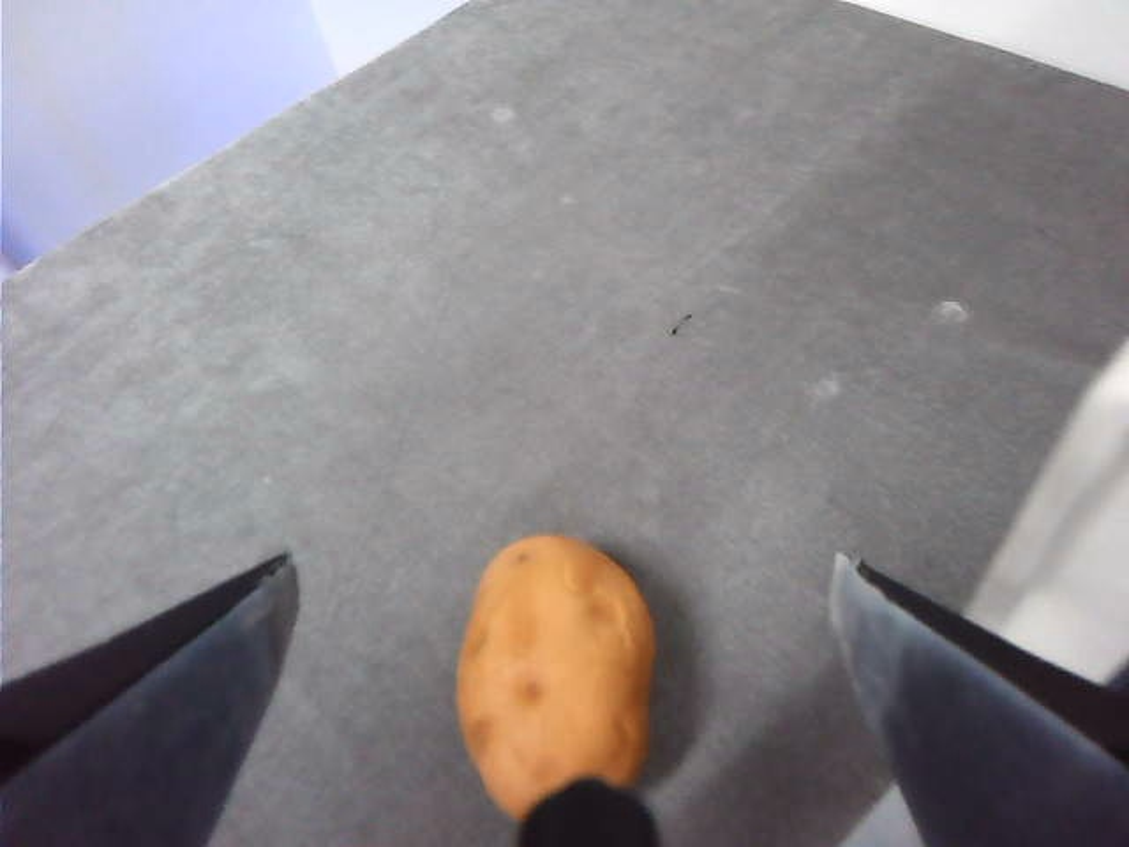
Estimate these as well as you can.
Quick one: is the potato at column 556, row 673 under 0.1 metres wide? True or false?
True.
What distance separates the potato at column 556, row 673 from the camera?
23.5 centimetres.
